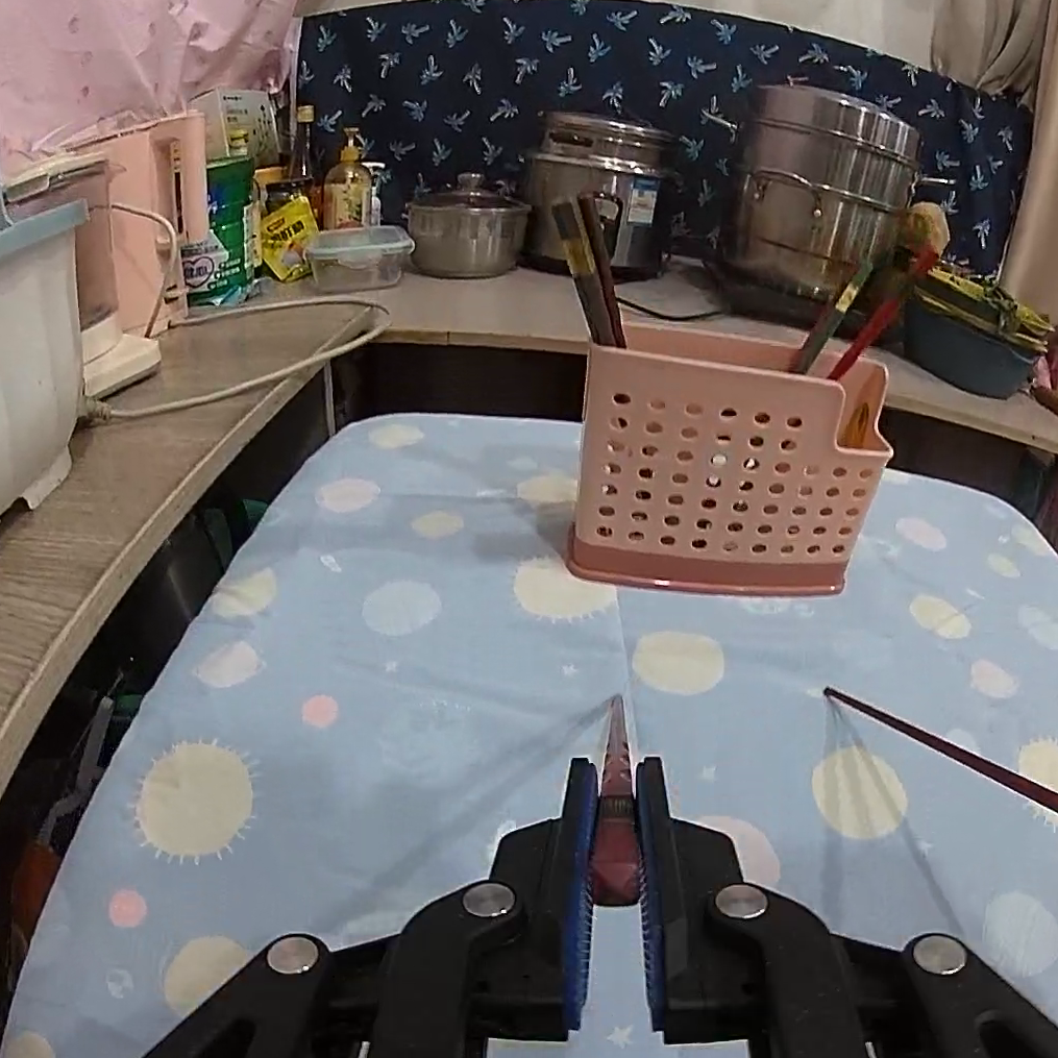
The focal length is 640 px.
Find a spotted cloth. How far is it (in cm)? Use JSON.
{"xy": [385, 691], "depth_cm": 30.3}
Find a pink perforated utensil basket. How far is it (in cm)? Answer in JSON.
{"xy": [715, 470], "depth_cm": 34.5}
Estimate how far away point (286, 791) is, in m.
0.250
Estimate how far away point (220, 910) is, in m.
0.202
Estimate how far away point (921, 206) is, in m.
0.826
